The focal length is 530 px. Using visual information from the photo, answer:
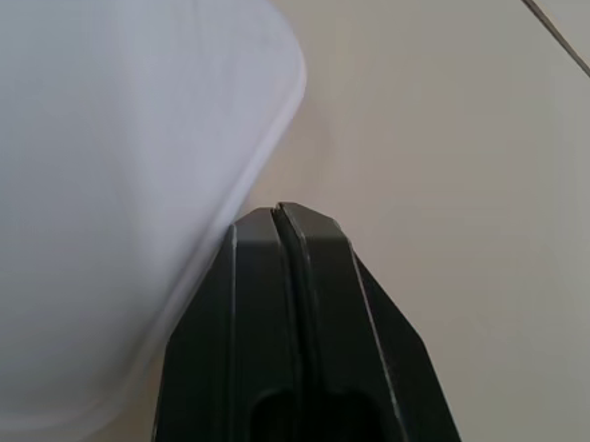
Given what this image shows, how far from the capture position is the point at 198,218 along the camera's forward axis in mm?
86

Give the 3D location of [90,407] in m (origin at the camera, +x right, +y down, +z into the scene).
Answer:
(-0.029, 0.026, 0.072)

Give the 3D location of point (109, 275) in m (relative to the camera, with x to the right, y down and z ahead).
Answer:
(-0.028, 0.008, 0.077)

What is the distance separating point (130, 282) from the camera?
0.078 m

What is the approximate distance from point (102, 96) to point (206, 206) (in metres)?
0.025

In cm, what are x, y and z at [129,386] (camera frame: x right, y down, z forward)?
(-2.4, 2.4, 7.5)

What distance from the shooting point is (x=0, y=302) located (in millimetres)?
70

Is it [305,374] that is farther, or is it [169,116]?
[169,116]

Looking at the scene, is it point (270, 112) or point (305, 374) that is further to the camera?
point (270, 112)

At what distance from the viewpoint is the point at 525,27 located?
0.581 ft

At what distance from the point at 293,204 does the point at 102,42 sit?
0.147 ft

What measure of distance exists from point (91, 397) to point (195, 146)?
43 millimetres

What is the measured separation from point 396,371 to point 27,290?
0.051m

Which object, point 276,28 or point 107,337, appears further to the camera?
point 276,28

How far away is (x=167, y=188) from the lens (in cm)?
8.5

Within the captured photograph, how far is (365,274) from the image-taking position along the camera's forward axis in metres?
0.071

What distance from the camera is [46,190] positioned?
0.254 feet

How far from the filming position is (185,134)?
8.9 cm

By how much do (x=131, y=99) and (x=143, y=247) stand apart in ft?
0.085

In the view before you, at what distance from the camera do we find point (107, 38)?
0.088 meters

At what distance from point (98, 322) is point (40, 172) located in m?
0.025
